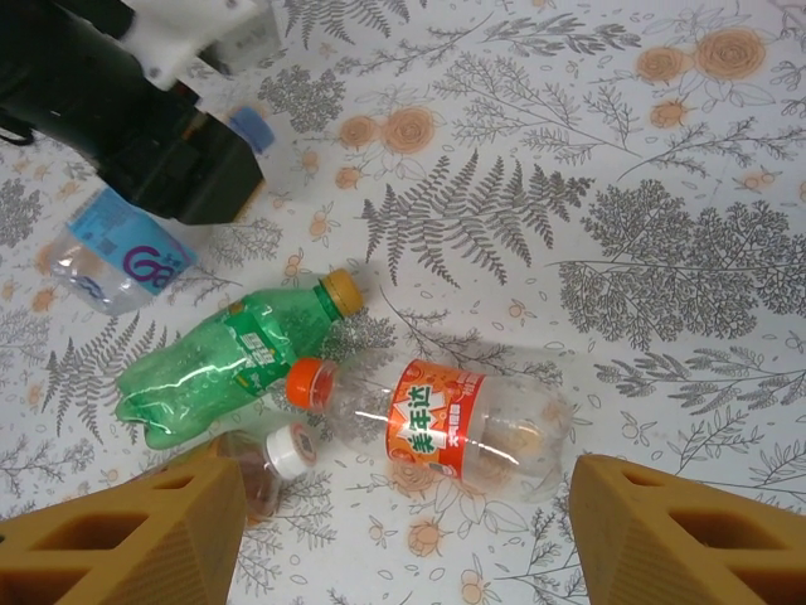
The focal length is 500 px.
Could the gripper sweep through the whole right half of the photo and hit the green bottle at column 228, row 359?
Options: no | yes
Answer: no
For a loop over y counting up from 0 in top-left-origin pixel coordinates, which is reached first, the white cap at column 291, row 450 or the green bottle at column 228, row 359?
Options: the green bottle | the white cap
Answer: the green bottle
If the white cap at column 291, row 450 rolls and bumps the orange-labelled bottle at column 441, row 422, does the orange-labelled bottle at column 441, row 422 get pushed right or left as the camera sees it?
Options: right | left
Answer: right
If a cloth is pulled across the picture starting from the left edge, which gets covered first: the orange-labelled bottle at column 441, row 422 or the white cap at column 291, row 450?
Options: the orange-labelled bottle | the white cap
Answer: the white cap
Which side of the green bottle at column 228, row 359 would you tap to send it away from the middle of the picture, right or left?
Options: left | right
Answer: right
